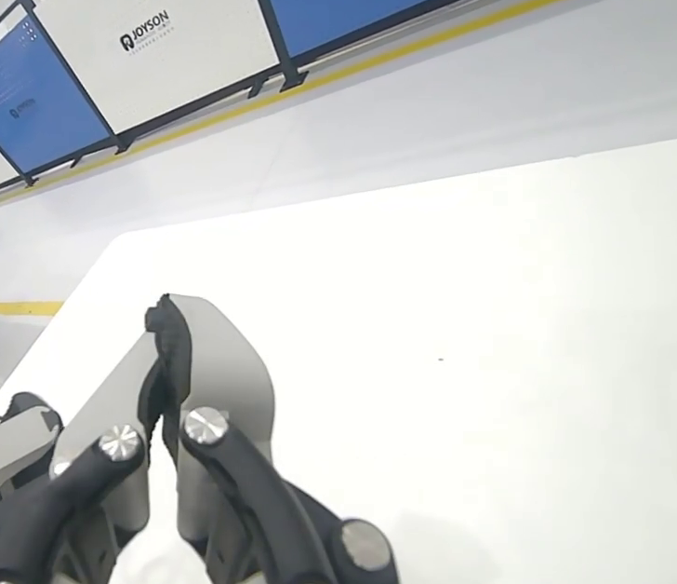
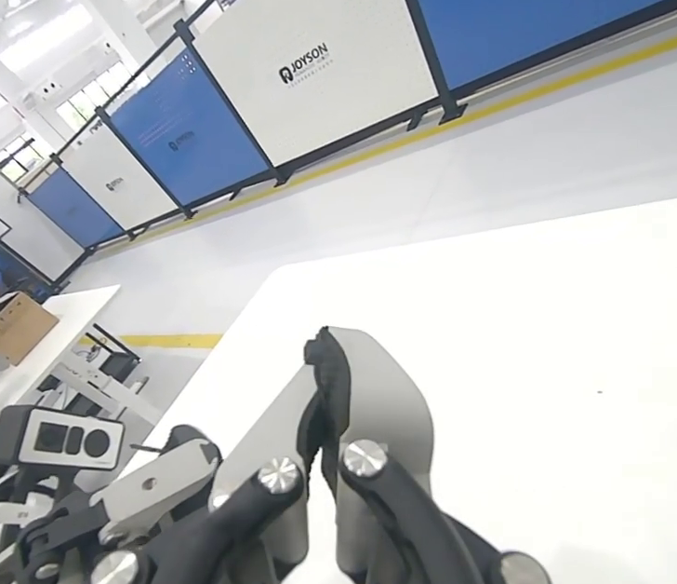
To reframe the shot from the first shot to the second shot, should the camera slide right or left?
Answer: Left
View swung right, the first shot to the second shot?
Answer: No
